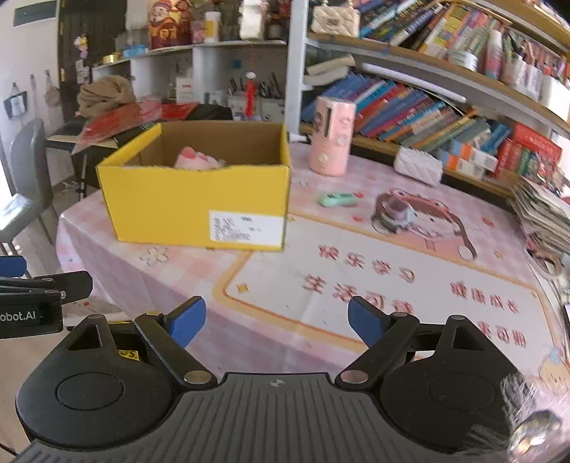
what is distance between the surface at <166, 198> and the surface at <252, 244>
12.1 centimetres
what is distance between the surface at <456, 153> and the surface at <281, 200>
59.2 centimetres
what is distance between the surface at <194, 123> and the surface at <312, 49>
55.1 centimetres
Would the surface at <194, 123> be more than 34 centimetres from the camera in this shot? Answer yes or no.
Yes
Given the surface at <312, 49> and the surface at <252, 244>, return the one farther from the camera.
The surface at <312, 49>
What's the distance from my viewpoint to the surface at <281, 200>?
29.9 centimetres
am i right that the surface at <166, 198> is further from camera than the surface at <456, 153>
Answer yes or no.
No
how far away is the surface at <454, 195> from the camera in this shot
55.4 centimetres
